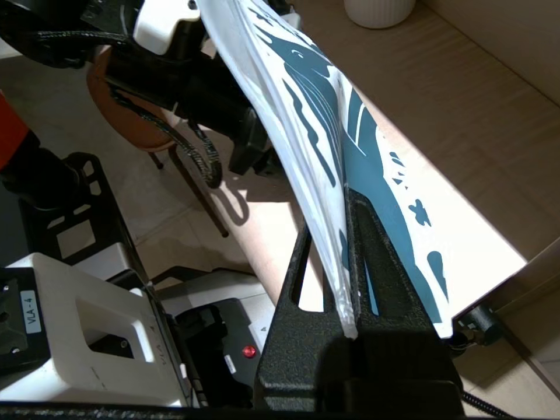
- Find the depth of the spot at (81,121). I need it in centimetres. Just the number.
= 166.5
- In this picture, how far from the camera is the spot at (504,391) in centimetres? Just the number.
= 89.9
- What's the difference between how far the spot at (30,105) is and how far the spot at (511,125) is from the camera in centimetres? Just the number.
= 140.8
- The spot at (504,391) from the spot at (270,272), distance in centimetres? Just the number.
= 87.4
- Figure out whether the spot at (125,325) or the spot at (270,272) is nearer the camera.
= spot at (270,272)
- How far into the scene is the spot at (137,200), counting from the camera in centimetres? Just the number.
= 141.1
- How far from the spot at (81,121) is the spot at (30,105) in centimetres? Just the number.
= 32.2
